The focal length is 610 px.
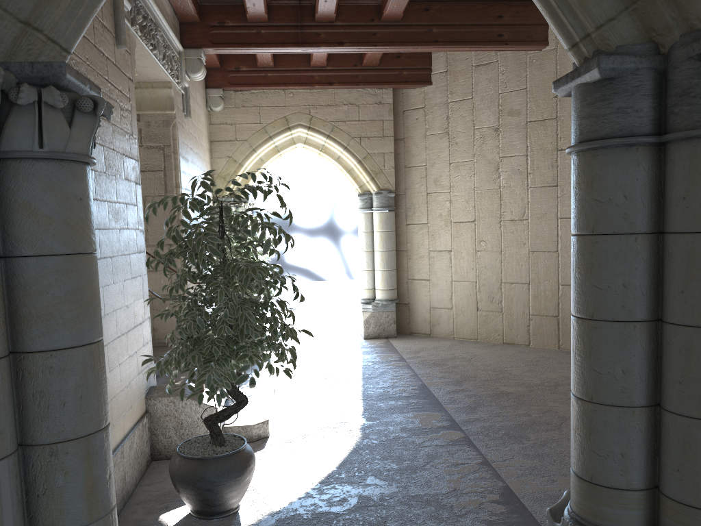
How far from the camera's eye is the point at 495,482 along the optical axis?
3.13 meters

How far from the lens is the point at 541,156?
20.5 feet

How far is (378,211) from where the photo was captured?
7.19 metres

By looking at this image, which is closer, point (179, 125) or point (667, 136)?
point (667, 136)

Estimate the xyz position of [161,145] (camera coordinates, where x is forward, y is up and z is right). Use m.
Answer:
(4.93, 1.18, -1.54)

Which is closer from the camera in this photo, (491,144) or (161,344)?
(161,344)

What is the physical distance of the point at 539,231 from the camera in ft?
20.8

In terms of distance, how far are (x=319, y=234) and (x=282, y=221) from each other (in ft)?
1.89

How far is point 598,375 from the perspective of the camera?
5.45ft

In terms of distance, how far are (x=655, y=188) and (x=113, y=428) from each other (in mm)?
2553

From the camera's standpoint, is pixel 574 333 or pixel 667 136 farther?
pixel 574 333

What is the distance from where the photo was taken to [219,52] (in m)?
5.41

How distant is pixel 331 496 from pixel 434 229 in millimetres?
4595

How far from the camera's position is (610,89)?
1.56 m

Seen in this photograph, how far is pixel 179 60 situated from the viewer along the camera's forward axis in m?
5.11

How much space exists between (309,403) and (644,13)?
145 inches

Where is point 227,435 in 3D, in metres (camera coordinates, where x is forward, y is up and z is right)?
(3.02, -0.72, -0.61)

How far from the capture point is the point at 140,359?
11.5 feet

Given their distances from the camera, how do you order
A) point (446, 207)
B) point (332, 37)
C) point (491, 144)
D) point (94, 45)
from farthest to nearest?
point (446, 207) > point (491, 144) > point (332, 37) > point (94, 45)

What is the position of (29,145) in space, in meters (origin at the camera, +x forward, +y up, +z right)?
(1.41, 0.34, -0.75)

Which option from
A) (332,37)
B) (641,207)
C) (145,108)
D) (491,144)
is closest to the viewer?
(641,207)

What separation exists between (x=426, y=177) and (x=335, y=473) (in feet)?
15.0

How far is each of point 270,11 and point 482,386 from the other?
12.2ft
